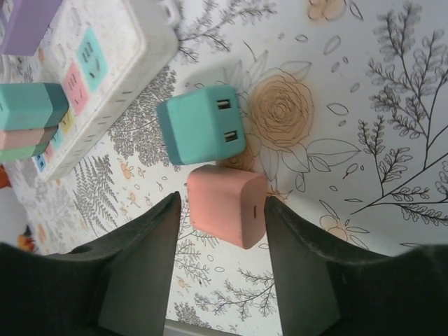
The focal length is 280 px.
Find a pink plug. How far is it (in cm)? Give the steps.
Location: (226, 196)
Endpoints: (220, 239), (232, 169)
Size in the image = sqrt((232 - 220)^2 + (239 - 169)^2) = 71 px
Physical size ≈ 4.1 cm
Depth = focal length * physical size / size in the image = 280 * 4.1 / 71 = 16.2 cm
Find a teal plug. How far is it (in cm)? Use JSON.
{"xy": [199, 120], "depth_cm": 14.8}
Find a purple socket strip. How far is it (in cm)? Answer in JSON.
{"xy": [25, 19], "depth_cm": 27.1}
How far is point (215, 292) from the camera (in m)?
0.229
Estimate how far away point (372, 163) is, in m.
0.123
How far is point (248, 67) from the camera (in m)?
0.151
